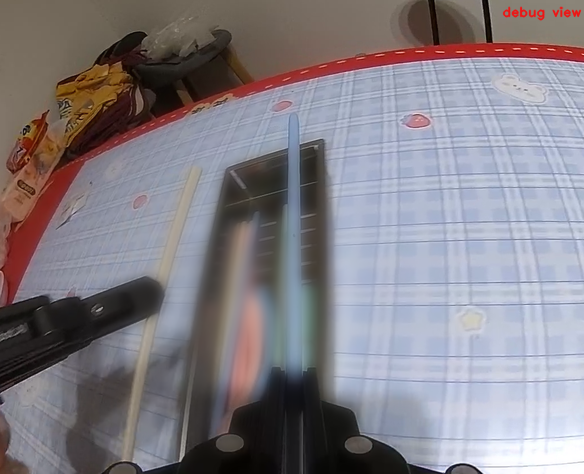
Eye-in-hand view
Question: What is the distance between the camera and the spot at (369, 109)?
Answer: 35.6cm.

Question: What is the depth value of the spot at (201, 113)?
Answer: 51.9cm.

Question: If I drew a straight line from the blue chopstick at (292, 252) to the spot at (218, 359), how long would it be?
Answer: 12.1cm.

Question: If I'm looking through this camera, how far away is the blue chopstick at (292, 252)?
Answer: 14.7cm.

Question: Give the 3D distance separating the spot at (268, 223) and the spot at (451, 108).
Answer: 22.0cm.

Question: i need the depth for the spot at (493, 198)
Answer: 23.6cm.

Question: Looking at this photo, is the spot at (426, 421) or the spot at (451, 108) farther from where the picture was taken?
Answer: The spot at (451, 108).

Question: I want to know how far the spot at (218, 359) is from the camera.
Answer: 22.5cm.

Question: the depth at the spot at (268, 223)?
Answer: 30.9cm.

